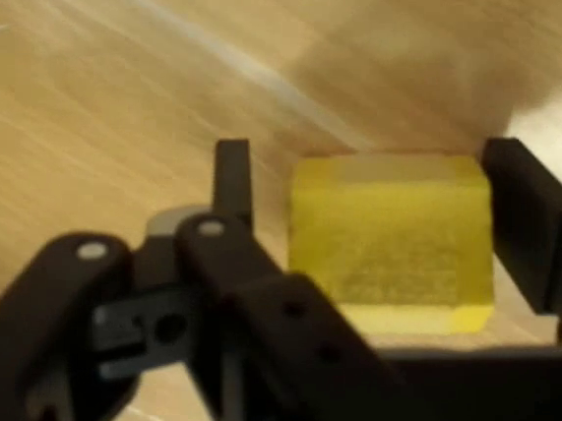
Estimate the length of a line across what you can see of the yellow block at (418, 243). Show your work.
Real size ~ 3.9 cm
Edges: (289, 245), (491, 242)
Size in pixels = sqrt((491 - 289)**2 + (245 - 242)**2) = 202 px
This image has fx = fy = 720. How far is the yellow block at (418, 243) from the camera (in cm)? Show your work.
Distance from the camera = focal length * real size / size in pixels = 720 * 3.9 / 202 = 13.9 cm
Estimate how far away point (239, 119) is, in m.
0.17
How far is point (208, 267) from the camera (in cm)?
11.0
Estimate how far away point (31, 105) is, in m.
0.17
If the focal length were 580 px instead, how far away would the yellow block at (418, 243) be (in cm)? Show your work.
Distance from the camera = focal length * real size / size in pixels = 580 * 3.9 / 202 = 11.2 cm
